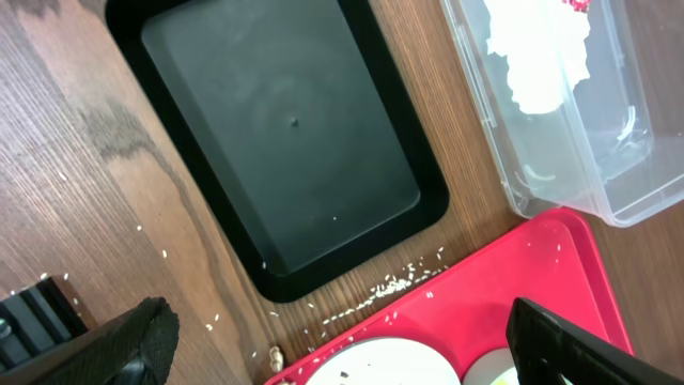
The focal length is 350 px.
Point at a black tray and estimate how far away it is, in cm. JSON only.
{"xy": [269, 78], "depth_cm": 30.5}
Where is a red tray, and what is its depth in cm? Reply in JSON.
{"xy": [540, 265], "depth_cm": 38.7}
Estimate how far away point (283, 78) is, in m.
0.31
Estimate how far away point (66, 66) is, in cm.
27.4
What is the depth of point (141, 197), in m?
0.30
